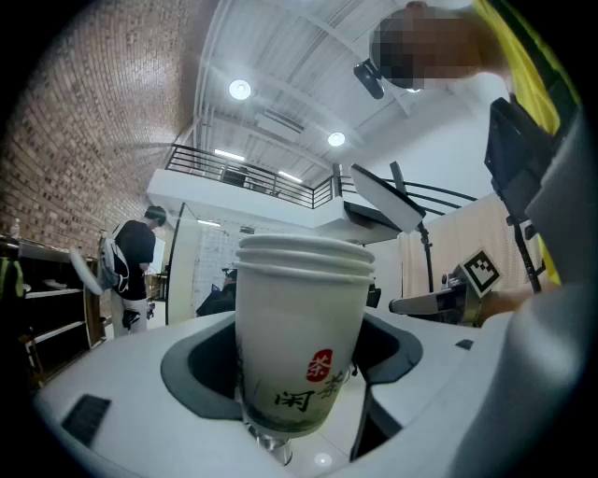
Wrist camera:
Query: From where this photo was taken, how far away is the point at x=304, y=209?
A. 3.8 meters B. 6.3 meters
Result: A. 3.8 meters
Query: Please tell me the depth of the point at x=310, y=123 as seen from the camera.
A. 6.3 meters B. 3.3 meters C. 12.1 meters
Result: B. 3.3 meters
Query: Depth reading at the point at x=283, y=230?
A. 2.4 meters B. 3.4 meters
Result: B. 3.4 meters
